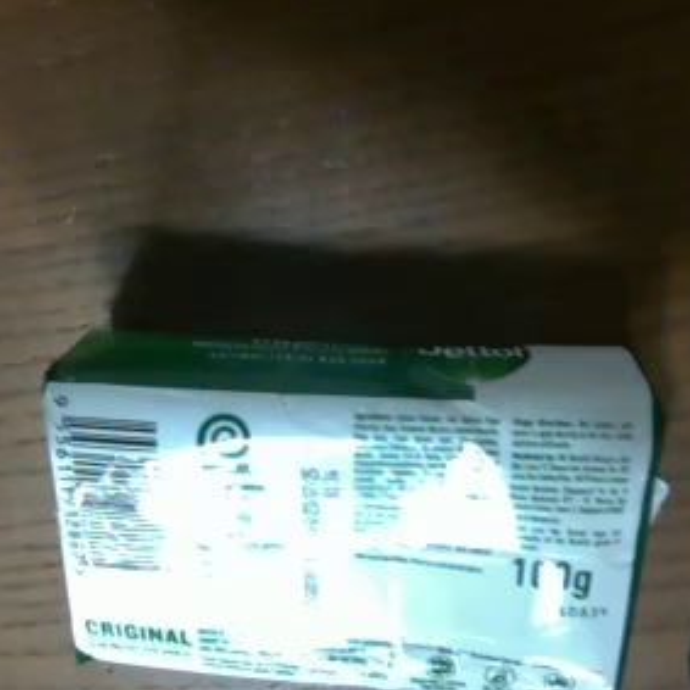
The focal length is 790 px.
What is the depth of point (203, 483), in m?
0.115
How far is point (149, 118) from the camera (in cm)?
12.5
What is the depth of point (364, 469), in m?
0.111
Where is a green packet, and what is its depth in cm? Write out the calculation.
Position in the image: (354, 513)
Edge pixels: (60, 513), (645, 531)
Apparent span = √((645 − 60)² + (531 − 513)²) = 585 px
True span ≈ 8.5 cm
Depth = focal length × true span / apparent span = 790 × 8.5 / 585 = 11.5 cm
